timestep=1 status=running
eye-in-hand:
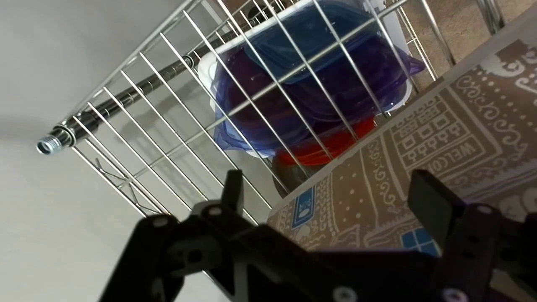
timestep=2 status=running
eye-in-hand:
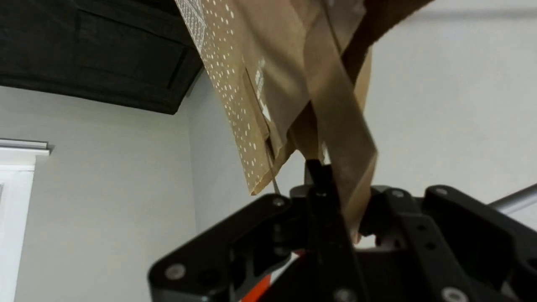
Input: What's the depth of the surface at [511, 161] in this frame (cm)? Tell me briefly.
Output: Roughly 39.7 centimetres from the viewpoint.
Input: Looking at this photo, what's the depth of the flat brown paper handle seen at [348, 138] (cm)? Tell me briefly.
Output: 12.4 centimetres, roughly.
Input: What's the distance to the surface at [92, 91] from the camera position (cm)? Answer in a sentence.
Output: I'd say 110.2 centimetres.
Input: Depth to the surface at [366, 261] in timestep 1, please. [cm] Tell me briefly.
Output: About 9.3 centimetres.
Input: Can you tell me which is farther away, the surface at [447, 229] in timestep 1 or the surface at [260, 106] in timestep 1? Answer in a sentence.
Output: The surface at [260, 106] in timestep 1 is the more distant one.
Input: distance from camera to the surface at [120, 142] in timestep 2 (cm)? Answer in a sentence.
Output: It's roughly 128.1 centimetres from the lens.
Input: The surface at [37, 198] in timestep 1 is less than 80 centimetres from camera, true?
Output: yes
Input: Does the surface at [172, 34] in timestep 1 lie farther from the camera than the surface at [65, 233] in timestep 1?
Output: yes
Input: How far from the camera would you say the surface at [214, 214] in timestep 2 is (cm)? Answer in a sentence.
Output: The camera is 114.4 centimetres from the surface at [214, 214] in timestep 2.
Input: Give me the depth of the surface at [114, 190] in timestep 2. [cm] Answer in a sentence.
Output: The depth is 119.6 centimetres.
